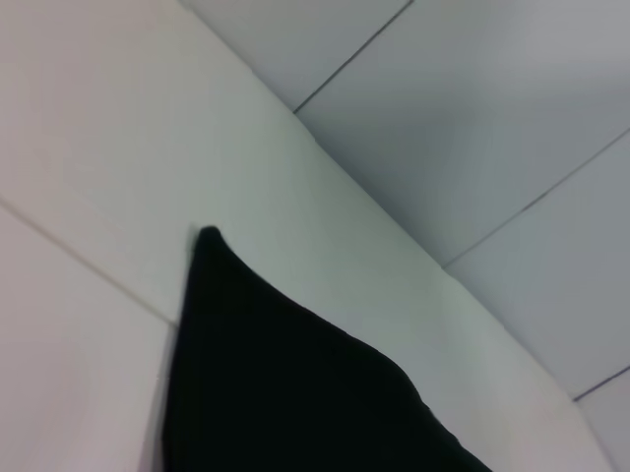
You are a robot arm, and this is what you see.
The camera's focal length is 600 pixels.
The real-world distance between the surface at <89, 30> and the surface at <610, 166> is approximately 0.794 meters.
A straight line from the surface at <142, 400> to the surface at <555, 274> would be 0.911 meters long.
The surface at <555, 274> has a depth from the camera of 1.031 meters.
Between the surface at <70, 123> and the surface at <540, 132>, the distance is 0.745 meters.
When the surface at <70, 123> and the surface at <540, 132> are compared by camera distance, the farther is the surface at <540, 132>.
